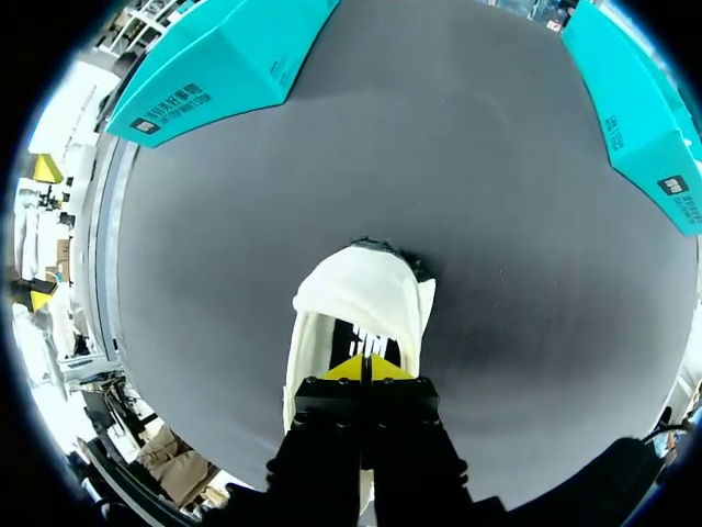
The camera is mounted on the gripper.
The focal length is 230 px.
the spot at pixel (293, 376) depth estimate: 11.5 centimetres
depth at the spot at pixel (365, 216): 19.5 centimetres
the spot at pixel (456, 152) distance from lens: 17.8 centimetres
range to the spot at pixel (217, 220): 22.3 centimetres
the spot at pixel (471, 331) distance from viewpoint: 18.5 centimetres
